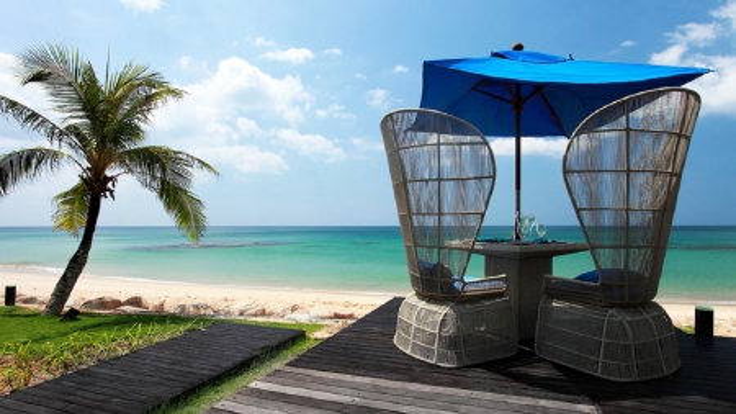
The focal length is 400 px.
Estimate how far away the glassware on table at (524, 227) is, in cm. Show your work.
Opposite edges: (527, 215), (523, 240)
True size ≈ 21.4 cm
Apparent size = √((527 − 523)² + (240 − 215)²) = 25 px
Distance = focal length × true size ÷ apparent size = 400 × 21.4 ÷ 25 = 342.4 cm
